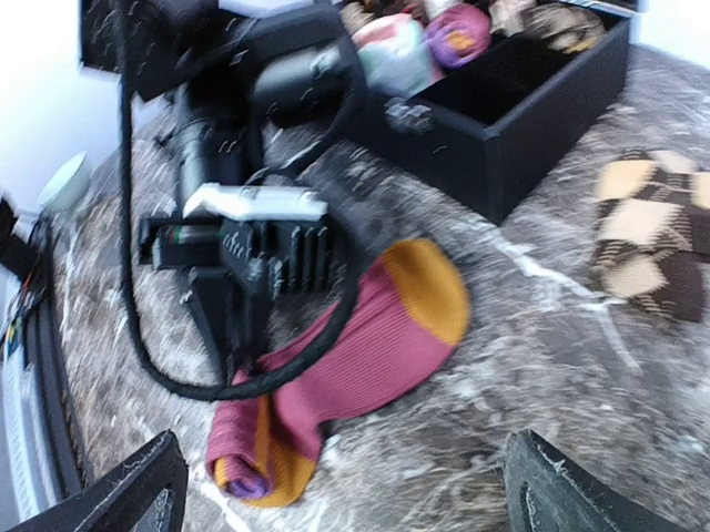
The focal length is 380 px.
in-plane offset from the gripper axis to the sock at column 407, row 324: 3.4 centimetres right and 3.2 centimetres down
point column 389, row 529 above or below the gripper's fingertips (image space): below
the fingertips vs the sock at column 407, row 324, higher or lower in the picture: lower
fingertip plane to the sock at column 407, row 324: 11.3 centimetres
